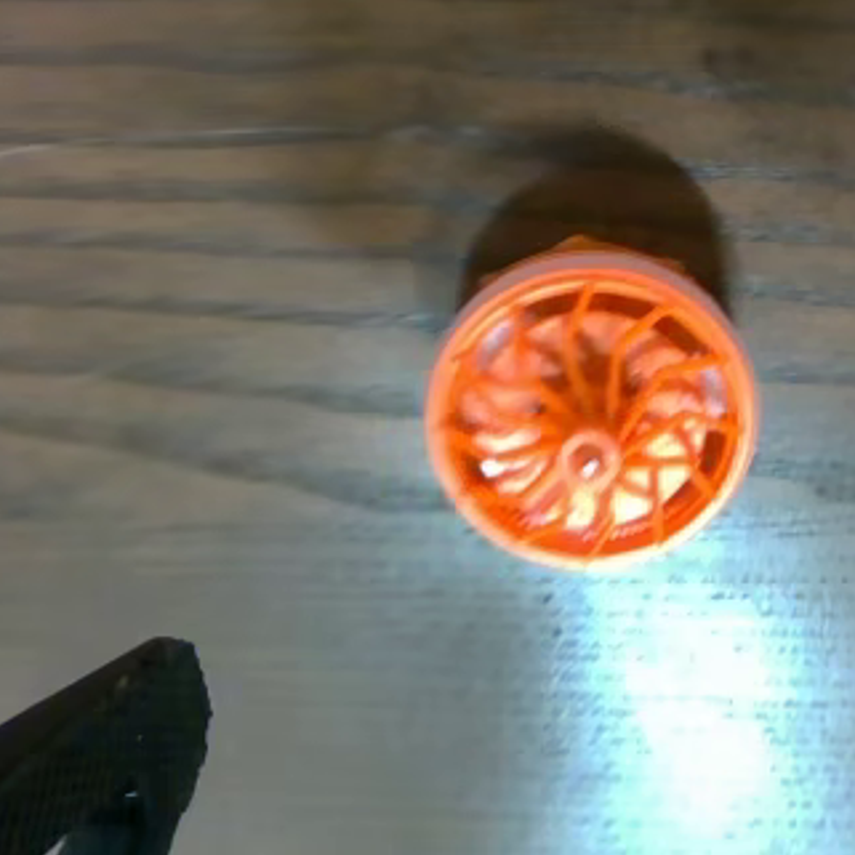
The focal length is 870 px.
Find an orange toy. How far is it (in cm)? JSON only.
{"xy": [589, 416], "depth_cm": 13.0}
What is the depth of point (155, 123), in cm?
14.5
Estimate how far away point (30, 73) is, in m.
0.143
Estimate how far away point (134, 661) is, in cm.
8.6
